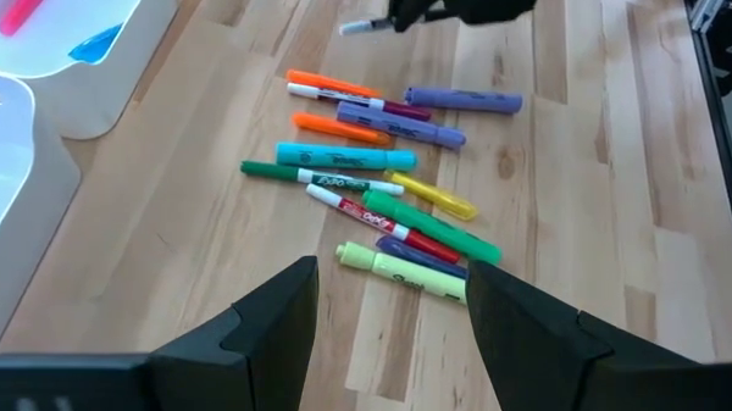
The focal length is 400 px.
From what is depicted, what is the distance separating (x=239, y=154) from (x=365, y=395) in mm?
216

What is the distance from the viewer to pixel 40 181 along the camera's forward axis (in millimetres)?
253

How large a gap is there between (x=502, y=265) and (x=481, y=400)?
10.9cm

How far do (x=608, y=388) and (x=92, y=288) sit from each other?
0.315 m

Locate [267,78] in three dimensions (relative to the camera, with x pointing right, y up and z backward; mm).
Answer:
(-93, 120, -374)

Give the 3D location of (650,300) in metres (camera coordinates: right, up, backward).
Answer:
(0.253, -0.085, -0.348)

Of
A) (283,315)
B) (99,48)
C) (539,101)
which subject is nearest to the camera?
(283,315)

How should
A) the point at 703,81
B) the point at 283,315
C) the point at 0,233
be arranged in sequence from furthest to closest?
the point at 703,81 > the point at 0,233 > the point at 283,315

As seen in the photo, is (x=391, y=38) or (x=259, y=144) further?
(x=391, y=38)

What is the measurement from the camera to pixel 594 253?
1.175 feet

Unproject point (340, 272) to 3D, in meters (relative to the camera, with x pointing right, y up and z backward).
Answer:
(-0.020, -0.053, -0.309)

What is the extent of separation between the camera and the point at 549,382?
69 mm

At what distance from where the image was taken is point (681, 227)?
0.388 metres

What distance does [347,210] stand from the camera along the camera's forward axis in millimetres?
325

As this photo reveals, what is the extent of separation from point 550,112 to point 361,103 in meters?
0.206

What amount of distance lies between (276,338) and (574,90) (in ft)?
1.553

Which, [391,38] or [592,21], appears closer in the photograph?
[391,38]

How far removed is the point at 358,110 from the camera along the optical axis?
361 millimetres

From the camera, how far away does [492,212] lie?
0.356 meters

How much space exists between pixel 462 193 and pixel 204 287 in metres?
0.230

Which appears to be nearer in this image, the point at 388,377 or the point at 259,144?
the point at 388,377

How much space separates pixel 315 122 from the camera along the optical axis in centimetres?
35.4

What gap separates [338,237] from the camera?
321 millimetres
